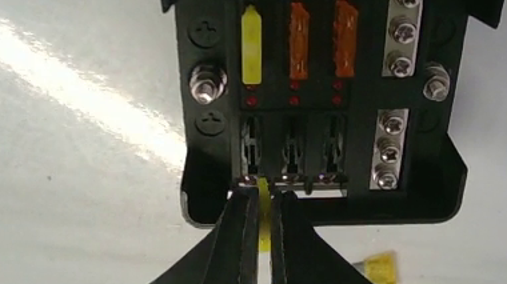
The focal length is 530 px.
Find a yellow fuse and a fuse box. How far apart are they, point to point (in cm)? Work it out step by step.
Yellow fuse: pixel (251, 20), depth: about 13.4 cm
Fuse box: pixel (319, 43), depth: about 14.4 cm
Difference in the image plane: about 1.9 cm
Depth difference = 14.4 - 13.4 = 1.0 cm
Straight-line distance = sqrt(difference in the image plane^2 + depth difference^2) = sqrt(1.9^2 + 1.0^2) = 2.1 cm
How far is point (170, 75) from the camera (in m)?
0.176
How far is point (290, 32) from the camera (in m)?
0.139
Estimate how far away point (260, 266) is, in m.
0.089
